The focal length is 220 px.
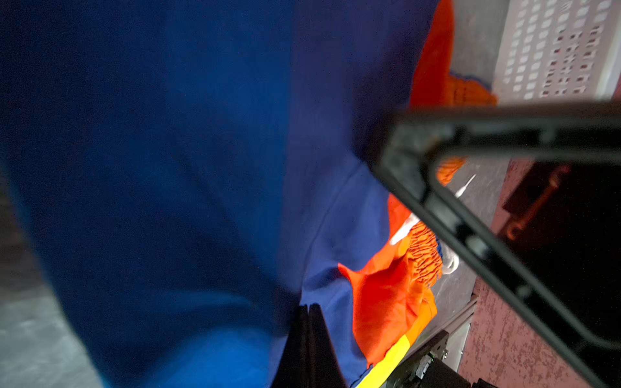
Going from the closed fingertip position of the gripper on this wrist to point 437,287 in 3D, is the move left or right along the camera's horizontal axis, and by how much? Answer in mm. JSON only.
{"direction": "right", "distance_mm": 210}

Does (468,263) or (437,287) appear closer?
(468,263)

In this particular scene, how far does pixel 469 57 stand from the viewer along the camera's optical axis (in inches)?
10.13

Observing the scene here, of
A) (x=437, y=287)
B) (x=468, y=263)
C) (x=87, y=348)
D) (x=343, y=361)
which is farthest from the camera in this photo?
(x=437, y=287)

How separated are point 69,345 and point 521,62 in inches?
18.54

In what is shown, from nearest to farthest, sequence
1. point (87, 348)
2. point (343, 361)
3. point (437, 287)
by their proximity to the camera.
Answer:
point (87, 348) → point (343, 361) → point (437, 287)

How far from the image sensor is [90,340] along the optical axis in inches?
3.60

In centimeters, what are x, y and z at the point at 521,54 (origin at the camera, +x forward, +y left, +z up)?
(27.9, -27.4, 16.6)

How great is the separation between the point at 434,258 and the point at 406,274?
43 mm

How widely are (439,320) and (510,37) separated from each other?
0.425 metres

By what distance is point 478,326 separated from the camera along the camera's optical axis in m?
0.528

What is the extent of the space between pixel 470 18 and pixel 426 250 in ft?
0.797

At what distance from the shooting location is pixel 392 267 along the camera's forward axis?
170 mm

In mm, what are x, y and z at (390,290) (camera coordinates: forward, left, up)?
(161, -61, -68)

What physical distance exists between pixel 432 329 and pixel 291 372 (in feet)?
1.401

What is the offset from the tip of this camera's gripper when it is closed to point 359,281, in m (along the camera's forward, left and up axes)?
(0.066, -0.039, -0.010)

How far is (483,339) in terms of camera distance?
518 millimetres

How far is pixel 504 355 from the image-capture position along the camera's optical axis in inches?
19.23

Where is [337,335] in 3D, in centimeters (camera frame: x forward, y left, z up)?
(14.8, -2.0, -9.1)

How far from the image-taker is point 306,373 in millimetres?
61

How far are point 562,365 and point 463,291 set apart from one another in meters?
0.215

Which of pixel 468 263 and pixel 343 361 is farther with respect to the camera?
pixel 343 361

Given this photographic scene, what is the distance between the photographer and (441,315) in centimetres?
39.3

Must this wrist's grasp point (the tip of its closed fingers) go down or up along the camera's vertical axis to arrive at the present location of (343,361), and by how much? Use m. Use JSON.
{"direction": "down", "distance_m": 0.058}

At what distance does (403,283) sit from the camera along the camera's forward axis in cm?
16.6

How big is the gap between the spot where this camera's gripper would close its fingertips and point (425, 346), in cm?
38.7
